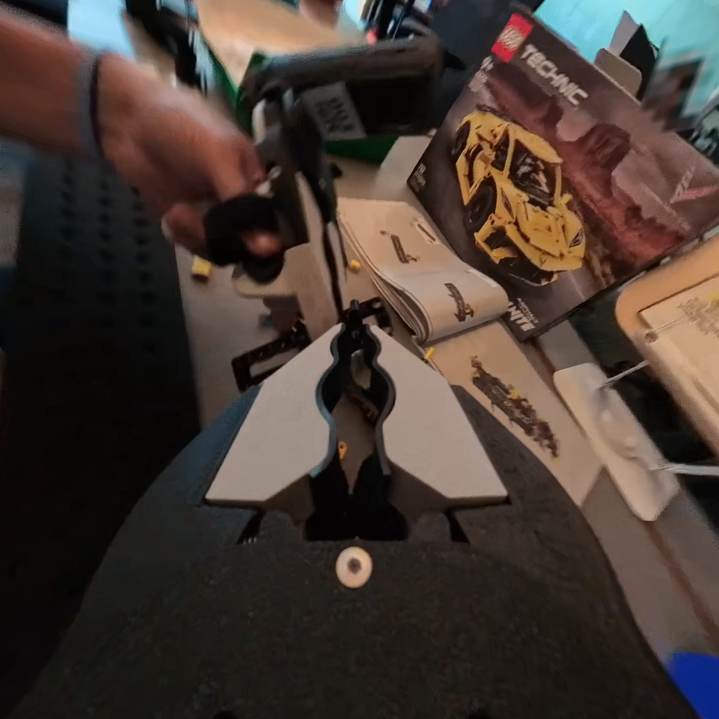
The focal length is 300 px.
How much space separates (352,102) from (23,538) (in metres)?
0.295

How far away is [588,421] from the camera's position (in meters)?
0.456

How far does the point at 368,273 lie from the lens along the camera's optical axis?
0.408 meters

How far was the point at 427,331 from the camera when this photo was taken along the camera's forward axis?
0.359 meters

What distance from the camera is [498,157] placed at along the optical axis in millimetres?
455

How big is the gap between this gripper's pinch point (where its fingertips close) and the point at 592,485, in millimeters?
427

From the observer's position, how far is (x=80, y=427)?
180mm

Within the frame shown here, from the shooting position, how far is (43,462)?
0.166 metres

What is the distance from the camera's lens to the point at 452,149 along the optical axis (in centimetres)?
50.9

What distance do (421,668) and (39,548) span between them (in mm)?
208

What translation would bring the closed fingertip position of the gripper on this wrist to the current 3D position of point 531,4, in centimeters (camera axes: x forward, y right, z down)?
(83.0, 56.1, -114.0)

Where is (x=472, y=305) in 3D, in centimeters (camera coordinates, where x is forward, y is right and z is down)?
(41.0, 15.4, -7.3)

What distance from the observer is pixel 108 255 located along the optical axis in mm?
240

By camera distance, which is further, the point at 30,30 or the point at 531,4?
the point at 531,4

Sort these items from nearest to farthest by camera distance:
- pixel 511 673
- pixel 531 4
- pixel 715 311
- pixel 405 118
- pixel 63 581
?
1. pixel 511 673
2. pixel 63 581
3. pixel 405 118
4. pixel 715 311
5. pixel 531 4

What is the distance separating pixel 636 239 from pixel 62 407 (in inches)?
22.15

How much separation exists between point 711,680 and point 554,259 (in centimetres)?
46.1

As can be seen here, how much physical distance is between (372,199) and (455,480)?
0.534m

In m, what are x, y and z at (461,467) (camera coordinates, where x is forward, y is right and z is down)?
(0.070, 0.024, 0.025)

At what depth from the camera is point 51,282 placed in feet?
0.696

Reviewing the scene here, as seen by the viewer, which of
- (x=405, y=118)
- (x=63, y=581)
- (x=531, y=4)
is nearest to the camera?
(x=63, y=581)

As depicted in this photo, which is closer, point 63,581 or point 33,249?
point 63,581

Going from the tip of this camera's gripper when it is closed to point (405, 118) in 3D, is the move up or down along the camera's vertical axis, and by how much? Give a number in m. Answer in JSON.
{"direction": "up", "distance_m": 0.133}

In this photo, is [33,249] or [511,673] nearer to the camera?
[511,673]

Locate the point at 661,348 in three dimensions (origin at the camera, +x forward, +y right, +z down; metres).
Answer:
(0.351, 0.351, -0.013)

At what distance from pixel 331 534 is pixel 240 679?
0.684 ft

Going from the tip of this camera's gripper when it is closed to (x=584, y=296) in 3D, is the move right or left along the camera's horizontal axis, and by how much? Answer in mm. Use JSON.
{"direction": "right", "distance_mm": 305}
